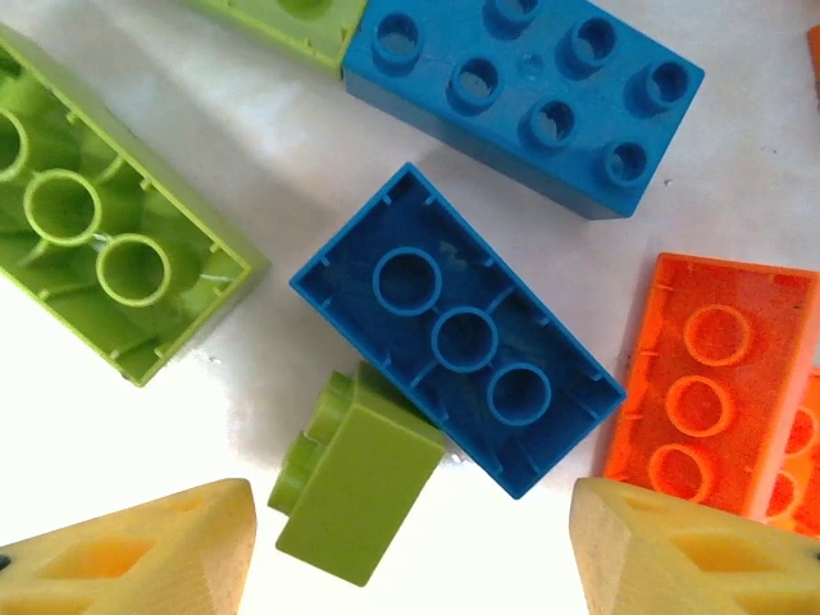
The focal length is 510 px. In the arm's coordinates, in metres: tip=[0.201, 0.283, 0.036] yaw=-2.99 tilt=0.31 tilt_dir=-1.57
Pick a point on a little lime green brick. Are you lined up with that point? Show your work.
Little lime green brick: at (356, 470)
Spot straight below the gripper: (413, 503)
Offset right in the picture ≈ -0.010 m
Offset up in the picture ≈ 0.008 m
Picture right, in the arm's axes = (cos(yaw), sin(yaw)) = (cos(-2.99), sin(-2.99)) = (-0.989, -0.151)
Picture up, in the arm's axes = (-sin(yaw), cos(yaw)) = (0.151, -0.989)
Move = offset right * picture right + offset up * picture up = -0.010 * (-0.989, -0.151) + 0.008 * (0.151, -0.989) = (0.011, -0.006) m
New position = tip + move = (0.201, 0.283) + (0.011, -0.006) = (0.212, 0.277) m
Distance to move = sqrt(0.011^2 + (-0.006)^2) = 0.013 m
Lined up (within 0.02 m)? 0.013 < 0.02, so yes
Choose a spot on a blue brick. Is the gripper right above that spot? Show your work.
Blue brick: at (408, 282)
Spot straight below the gripper: (413, 503)
Offset right in the picture ≈ 0.000 m
Offset up in the picture ≈ 0.040 m
Picture right, in the arm's axes = (cos(yaw), sin(yaw)) = (cos(-2.99), sin(-2.99)) = (-0.989, -0.151)
Picture up, in the arm's axes = (-sin(yaw), cos(yaw)) = (0.151, -0.989)
Move = offset right * picture right + offset up * picture up = 0.000 * (-0.989, -0.151) + 0.040 * (0.151, -0.989) = (0.006, -0.040) m
New position = tip + move = (0.201, 0.283) + (0.006, -0.040) = (0.207, 0.243) m
Distance to move = sqrt(0.006^2 + (-0.040)^2) = 0.040 m
Lined up (within 0.02 m)? 0.040 >= 0.02, so no
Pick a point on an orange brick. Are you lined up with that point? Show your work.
Orange brick: at (721, 359)
Spot straight below the gripper: (413, 503)
Offset right in the picture ≈ 0.065 m
Offset up in the picture ≈ 0.023 m
Picture right, in the arm's axes = (cos(yaw), sin(yaw)) = (cos(-2.99), sin(-2.99)) = (-0.989, -0.151)
Picture up, in the arm's axes = (-sin(yaw), cos(yaw)) = (0.151, -0.989)
Move = offset right * picture right + offset up * picture up = 0.065 * (-0.989, -0.151) + 0.023 * (0.151, -0.989) = (-0.061, -0.033) m
New position = tip + move = (0.201, 0.283) + (-0.061, -0.033) = (0.140, 0.250) m
Distance to move = sqrt((-0.061)^2 + (-0.033)^2) = 0.069 m
Lined up (within 0.02 m)? 0.069 >= 0.02, so no
